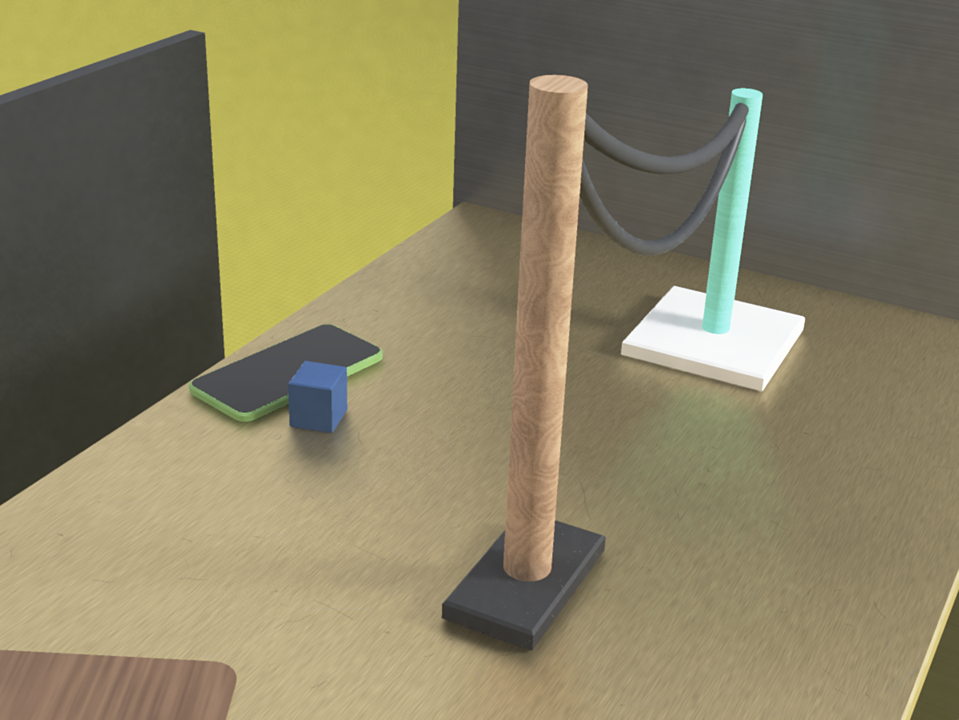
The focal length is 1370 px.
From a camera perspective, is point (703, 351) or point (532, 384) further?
point (703, 351)

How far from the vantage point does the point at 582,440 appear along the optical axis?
1.005 metres

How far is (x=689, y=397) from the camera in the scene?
3.499ft

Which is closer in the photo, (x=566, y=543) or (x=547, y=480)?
(x=547, y=480)

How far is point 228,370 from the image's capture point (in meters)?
1.060

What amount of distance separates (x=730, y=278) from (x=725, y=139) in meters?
0.143

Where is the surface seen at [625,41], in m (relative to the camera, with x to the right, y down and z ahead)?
(0.133, -0.290, 1.244)

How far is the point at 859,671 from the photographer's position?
0.794 meters

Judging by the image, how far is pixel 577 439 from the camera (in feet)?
3.300

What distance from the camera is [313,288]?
266.2 centimetres

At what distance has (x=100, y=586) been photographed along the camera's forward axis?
2.748 feet

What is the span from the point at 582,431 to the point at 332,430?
0.606 ft

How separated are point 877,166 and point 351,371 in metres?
0.489

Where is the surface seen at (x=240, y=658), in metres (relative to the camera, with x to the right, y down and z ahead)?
(-0.137, 0.171, 0.785)

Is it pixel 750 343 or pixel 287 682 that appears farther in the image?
pixel 750 343

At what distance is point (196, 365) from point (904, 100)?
884 millimetres

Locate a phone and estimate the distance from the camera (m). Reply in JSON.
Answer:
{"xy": [275, 366], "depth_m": 1.069}

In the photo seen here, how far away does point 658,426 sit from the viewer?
102.6cm
